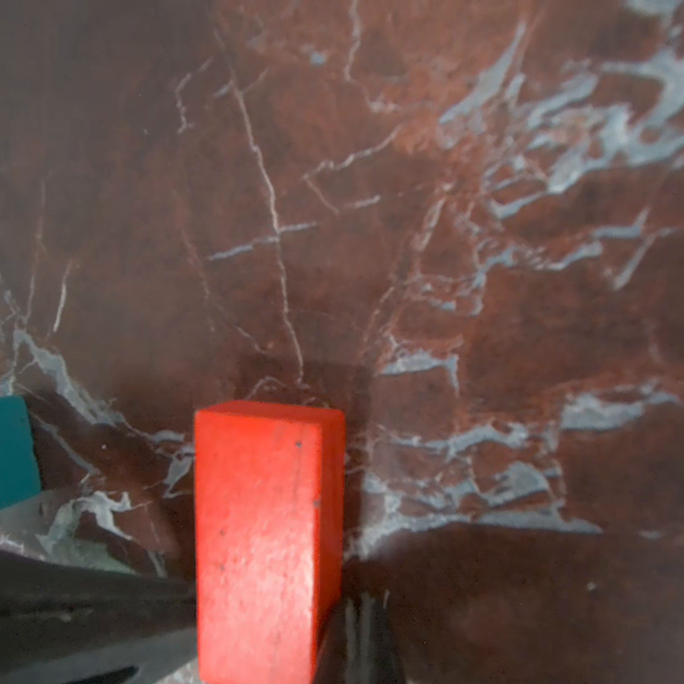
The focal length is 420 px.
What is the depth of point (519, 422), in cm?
8.2
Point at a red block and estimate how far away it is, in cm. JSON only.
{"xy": [266, 450], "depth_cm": 8.5}
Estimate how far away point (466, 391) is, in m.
0.085
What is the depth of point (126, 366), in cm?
11.4
